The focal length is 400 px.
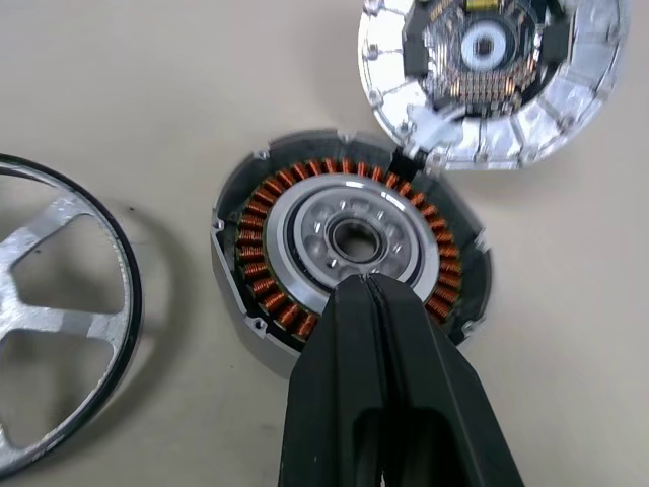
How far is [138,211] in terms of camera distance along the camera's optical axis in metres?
0.146

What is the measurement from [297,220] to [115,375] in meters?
0.068

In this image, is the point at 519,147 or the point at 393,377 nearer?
the point at 393,377

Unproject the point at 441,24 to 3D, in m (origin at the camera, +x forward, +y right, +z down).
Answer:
(0.146, 0.045, -0.082)

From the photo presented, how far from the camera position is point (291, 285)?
120 millimetres

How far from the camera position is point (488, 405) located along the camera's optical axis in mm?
60

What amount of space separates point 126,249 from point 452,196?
0.111 m

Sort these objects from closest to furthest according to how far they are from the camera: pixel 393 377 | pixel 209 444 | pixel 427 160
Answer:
pixel 393 377, pixel 209 444, pixel 427 160

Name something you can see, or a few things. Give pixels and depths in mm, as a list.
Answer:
- motor housing [259,245]: 129 mm

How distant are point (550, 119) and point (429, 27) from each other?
55mm

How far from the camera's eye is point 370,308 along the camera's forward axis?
7.5 cm

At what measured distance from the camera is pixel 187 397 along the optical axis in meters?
0.117

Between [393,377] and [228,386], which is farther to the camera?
[228,386]

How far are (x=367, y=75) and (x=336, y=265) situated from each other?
7.6 cm

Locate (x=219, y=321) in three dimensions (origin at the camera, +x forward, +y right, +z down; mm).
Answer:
(134, -34, 25)

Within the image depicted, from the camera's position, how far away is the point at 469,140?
14.9 centimetres

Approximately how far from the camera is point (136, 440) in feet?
0.355

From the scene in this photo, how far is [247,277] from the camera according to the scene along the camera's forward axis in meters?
0.123
